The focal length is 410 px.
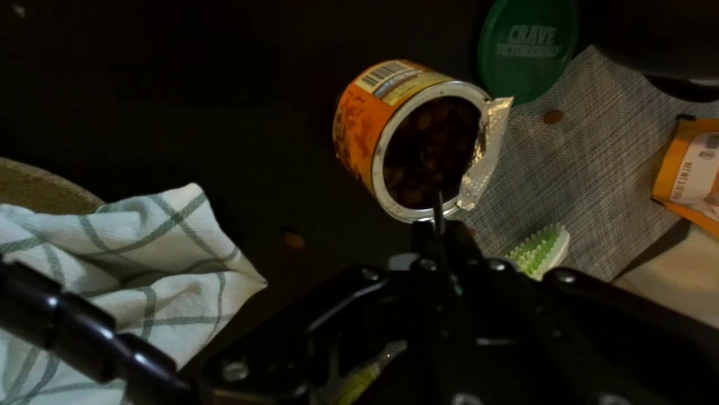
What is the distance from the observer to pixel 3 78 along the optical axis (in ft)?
0.610

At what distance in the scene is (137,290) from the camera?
0.208m

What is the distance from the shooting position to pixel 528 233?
0.404 meters

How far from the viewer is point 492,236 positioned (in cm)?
38.2

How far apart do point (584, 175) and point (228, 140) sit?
33.3 cm

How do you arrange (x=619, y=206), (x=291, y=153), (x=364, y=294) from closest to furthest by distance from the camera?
(x=364, y=294) → (x=291, y=153) → (x=619, y=206)

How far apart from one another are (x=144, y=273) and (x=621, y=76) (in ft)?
1.291

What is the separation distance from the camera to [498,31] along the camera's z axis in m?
0.277

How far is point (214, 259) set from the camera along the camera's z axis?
23.5cm

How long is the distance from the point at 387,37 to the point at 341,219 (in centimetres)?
12.7

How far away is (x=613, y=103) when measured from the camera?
1.202 feet

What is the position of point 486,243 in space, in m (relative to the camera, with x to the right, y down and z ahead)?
(0.115, 0.037, 0.382)

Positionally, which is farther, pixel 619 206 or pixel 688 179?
pixel 619 206

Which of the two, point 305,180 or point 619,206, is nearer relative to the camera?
point 305,180

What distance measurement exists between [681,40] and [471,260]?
0.709 ft

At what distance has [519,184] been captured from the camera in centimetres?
36.5

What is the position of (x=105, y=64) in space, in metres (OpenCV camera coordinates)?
(-0.124, -0.067, 0.199)

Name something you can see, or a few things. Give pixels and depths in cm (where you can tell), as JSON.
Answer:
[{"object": "handle", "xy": [438, 213]}, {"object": "green lid", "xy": [527, 54], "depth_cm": 29.5}, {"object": "can", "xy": [360, 134], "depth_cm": 21.4}]
